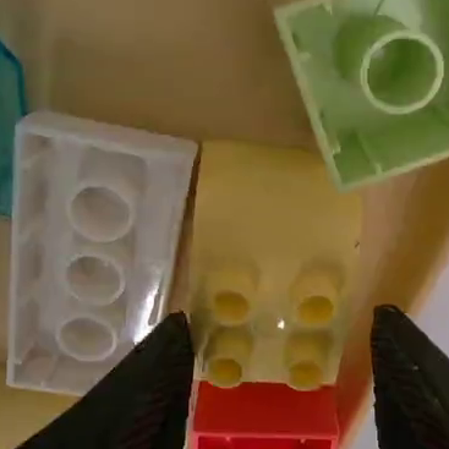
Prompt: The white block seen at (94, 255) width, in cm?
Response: about 3.3 cm

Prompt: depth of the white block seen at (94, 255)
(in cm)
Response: about 9.8 cm

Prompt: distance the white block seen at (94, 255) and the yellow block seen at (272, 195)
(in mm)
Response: about 41 mm

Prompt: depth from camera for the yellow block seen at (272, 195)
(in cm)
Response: about 8.5 cm

